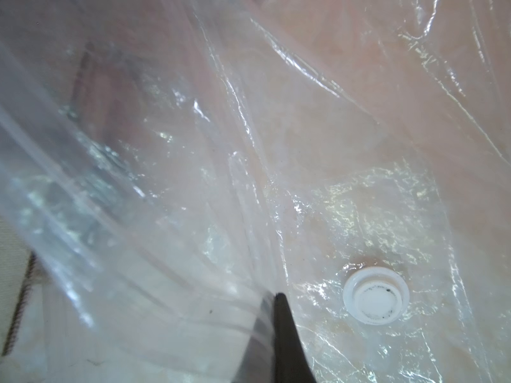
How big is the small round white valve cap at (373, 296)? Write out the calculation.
Physical size ≈ 5.7 cm
Opposite edges: (343, 296), (409, 296)
Size in the image = 409 - 343 = 66 px
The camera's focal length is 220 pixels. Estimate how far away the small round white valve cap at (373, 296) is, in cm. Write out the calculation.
Distance from the camera = focal length · physical size / size in the image = 220 · 5.7 / 66 = 19.0 cm
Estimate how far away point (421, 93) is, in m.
0.194
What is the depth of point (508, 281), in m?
0.179
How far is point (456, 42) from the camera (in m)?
0.190
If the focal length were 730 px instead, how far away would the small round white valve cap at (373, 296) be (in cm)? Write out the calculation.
Distance from the camera = focal length · physical size / size in the image = 730 · 5.7 / 66 = 63.0 cm
